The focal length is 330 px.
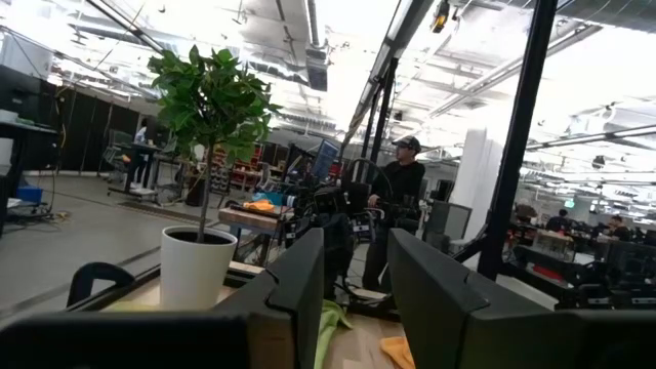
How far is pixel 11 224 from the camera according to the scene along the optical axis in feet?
11.264

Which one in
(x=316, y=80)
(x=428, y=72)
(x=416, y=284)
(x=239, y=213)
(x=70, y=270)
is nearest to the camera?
(x=416, y=284)

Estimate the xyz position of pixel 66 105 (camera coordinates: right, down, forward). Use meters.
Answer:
(-3.668, -1.144, 4.549)

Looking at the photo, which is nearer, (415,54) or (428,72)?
(415,54)

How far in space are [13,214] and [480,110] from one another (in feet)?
19.258

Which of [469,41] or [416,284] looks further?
[469,41]

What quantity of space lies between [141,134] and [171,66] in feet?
18.938

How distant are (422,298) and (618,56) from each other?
419.4cm

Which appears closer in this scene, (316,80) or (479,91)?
(479,91)

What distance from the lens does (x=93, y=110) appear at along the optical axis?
16.160ft

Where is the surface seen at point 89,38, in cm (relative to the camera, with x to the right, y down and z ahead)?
(-341.9, -211.6, 465.5)

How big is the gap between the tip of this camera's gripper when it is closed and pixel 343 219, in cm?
54.3

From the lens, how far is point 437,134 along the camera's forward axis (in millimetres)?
5445

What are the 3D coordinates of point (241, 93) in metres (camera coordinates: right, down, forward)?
(-0.149, -0.157, 0.554)

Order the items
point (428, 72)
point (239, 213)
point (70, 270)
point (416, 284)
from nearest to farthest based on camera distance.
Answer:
point (416, 284), point (239, 213), point (70, 270), point (428, 72)

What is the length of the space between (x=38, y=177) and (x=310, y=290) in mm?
5696

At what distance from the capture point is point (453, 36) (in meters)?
3.552

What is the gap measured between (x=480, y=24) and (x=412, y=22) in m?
1.634

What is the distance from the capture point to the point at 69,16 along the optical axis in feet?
14.537

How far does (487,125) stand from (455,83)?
0.744 meters

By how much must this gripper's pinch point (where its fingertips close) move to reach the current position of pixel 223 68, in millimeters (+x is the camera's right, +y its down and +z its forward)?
(-185, -215, 433)

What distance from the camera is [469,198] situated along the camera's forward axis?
463.5 centimetres

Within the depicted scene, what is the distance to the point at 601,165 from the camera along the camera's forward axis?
4582 mm

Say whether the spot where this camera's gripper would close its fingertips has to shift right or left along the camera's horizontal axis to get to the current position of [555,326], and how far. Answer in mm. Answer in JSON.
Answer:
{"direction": "right", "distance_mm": 17}

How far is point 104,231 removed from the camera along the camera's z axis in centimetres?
388.0

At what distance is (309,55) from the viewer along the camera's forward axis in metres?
4.383

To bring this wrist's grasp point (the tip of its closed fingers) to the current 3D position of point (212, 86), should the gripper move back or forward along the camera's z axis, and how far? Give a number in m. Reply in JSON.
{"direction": "forward", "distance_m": 0.427}
